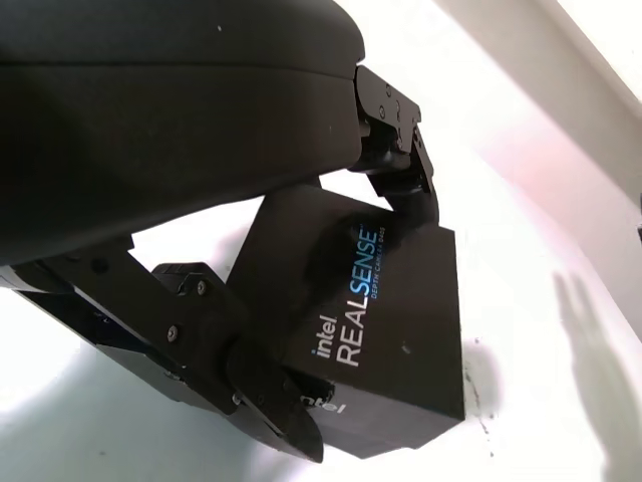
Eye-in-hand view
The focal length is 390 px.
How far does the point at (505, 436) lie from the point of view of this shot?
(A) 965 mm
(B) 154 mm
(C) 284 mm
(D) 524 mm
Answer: (C)
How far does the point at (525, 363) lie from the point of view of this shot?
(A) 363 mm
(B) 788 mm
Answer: (A)
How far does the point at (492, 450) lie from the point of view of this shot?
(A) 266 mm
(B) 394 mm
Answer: (A)
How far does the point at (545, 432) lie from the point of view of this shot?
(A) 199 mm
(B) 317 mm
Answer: (B)
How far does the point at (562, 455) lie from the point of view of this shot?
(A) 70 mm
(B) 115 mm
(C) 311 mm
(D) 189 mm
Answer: (C)
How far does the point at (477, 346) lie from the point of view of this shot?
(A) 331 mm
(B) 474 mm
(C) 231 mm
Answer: (A)
